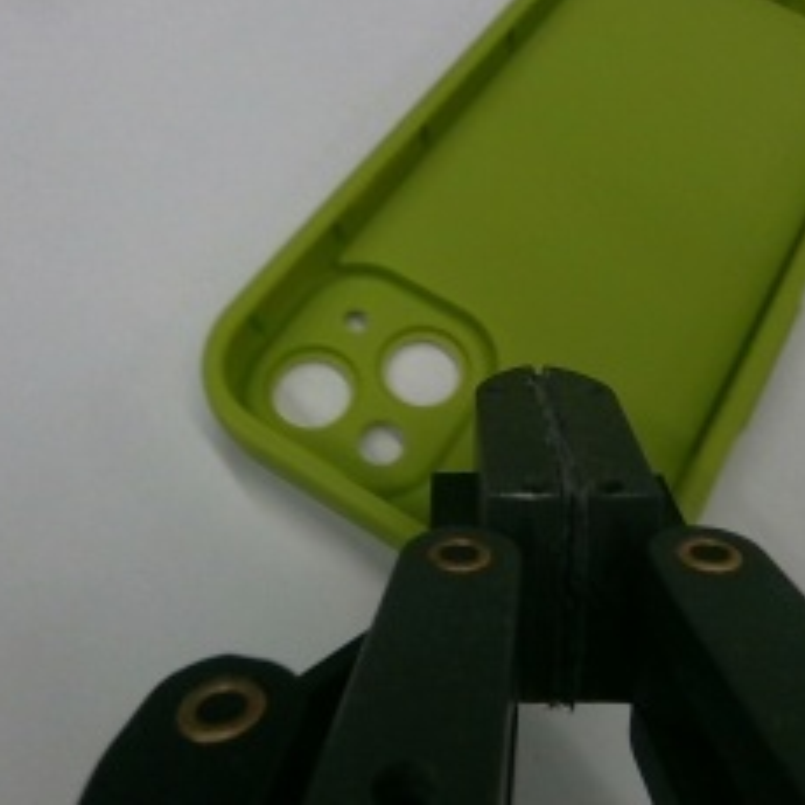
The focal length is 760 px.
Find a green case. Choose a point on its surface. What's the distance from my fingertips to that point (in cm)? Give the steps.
Where the fingertips would meet: pixel (531, 428), depth ≈ 11.2 cm
Green case: pixel (579, 222), depth ≈ 14.2 cm
Ahead = object depth − fingertip depth = 14.2 − 11.2 = 3.0 cm
Right of the fingertips ≈ 1.1 cm
Down from the fingertips ≈ -3.7 cm
Straight-line distance = √(ahead² + right² + down²) = √(3.0² + 1.1² + (-3.7)²) = 4.9 cm
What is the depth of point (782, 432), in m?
0.128
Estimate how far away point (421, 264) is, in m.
0.135
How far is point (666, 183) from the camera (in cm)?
14.8
